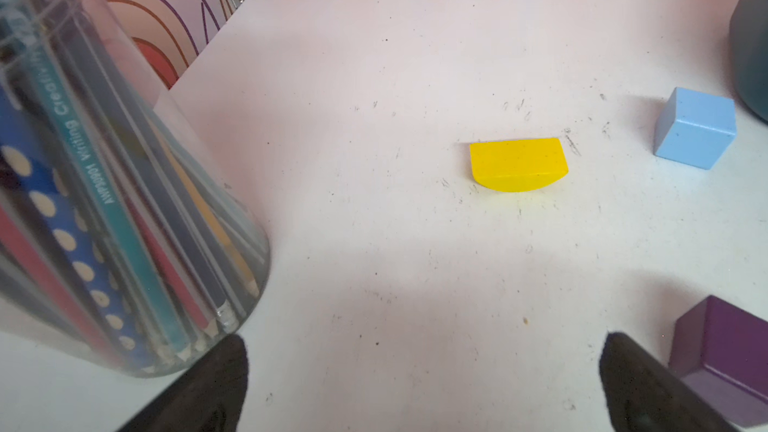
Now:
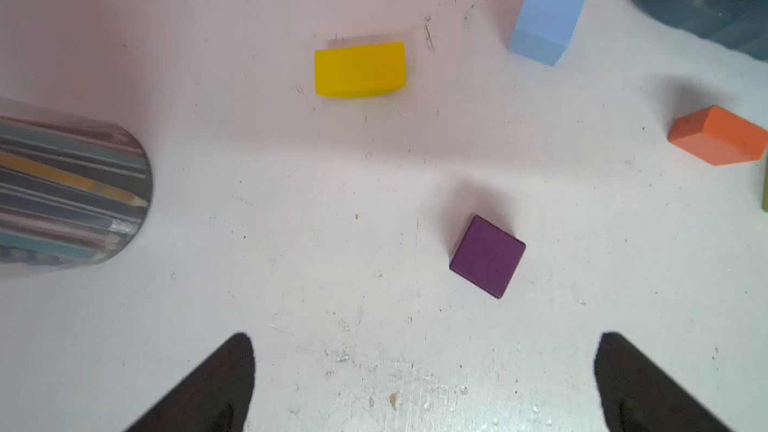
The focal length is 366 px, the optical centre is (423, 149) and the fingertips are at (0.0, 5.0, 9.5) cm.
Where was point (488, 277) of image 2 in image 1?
[765, 379]
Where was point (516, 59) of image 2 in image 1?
[667, 163]
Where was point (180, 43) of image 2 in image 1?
[323, 143]
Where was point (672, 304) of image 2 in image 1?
out of view
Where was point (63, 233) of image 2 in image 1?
[183, 290]
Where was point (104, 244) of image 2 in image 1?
[207, 328]
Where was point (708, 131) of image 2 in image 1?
out of view
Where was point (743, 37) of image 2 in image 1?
out of view
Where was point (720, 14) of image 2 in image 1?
out of view
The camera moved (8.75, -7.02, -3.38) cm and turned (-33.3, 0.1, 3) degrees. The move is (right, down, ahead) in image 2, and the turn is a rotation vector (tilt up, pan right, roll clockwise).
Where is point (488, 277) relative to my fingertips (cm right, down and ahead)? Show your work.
Same point in image 1: (765, 379)
Lens distortion: small
Corrected for the turn = (765, 379) rotated by (33.3, -0.1, -3) degrees = (720, 127)
Disparity in x = 720 − 488 = 232 px
Pixels from centre = 720 − 423 = 297 px
Depth = (focal length × move right − pixels from centre × move ahead) / disparity = (366 × 8.75 − 297 × (-3.38)) / 232 = (3202.5 − (-1003.86)) / 232 = 4206.36 / 232 = 18.1 cm
Right of the camera ≈ 3.2 cm
Down from the camera ≈ 5.9 cm
Offset = (right, down, depth) − fingertips = (3.2, 5.9, 18.1) − (0.0, 5.0, 9.5) = (3.2, 0.9, 8.6) cm
Would the fingertips close on that exact spot? no
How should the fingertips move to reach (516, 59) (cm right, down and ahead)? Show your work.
Same point in image 1: (667, 163)
Lens distortion: small
Corrected for the turn = (667, 163) rotated by (33.3, -0.1, -3) degrees = (704, -88)
Disparity in x = 704 − 516 = 188 px
Pixels from centre = 704 − 423 = 281 px
Depth = (focal length × move right − pixels from centre × move ahead) / disparity = (366 × 8.75 − 281 × (-3.38)) / 188 = (3202.5 − (-949.78)) / 188 = 4152.28 / 188 = 22.1 cm
Right of the camera ≈ 5.6 cm
Down from the camera ≈ -5.1 cm
Offset = (right, down, depth) − fingertips = (5.6, -5.1, 22.1) − (0.0, 5.0, 9.5) = (5.6, -10.1, 12.6) cm
Would the fingertips close on that exact spot? no
